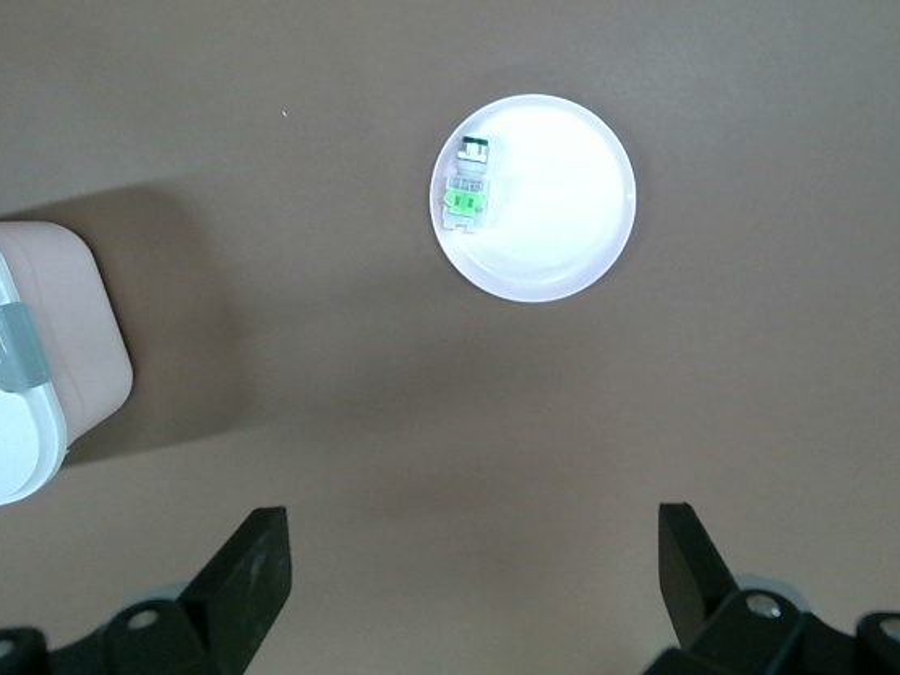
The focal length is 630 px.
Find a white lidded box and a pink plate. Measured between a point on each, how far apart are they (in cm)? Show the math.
White lidded box: pixel (34, 369), depth ≈ 46.6 cm
Pink plate: pixel (561, 223), depth ≈ 58.1 cm
Offset across the image ≈ 42.1 cm
Depth offset = 58.1 - 46.6 = 11.5 cm
Straight-line distance = √(offset across the image² + depth offset²) = √(42.1² + 11.5²) = 43.6 cm
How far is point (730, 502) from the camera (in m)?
0.628
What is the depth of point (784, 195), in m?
0.572
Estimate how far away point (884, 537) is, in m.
0.629
